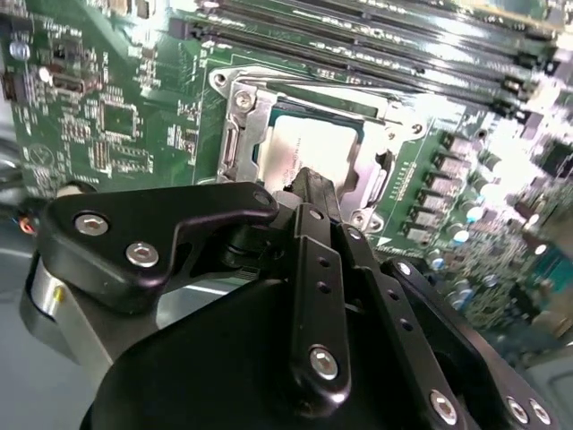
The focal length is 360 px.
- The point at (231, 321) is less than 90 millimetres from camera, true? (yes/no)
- yes
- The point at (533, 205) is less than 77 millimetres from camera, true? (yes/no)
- no
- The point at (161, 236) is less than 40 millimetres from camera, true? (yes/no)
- no
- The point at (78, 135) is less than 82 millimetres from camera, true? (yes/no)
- no
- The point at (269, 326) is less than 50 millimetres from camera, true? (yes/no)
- no
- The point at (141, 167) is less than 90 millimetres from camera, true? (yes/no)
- no
